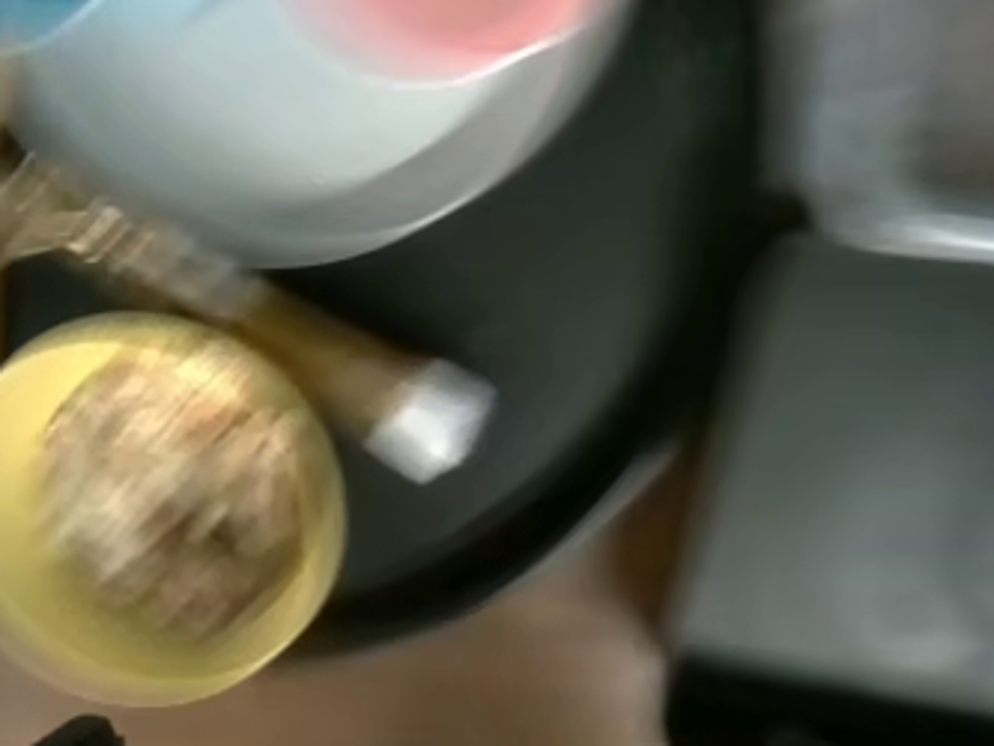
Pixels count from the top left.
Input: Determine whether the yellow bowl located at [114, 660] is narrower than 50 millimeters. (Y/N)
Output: N
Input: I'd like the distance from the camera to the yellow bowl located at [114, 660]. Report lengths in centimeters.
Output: 32.3
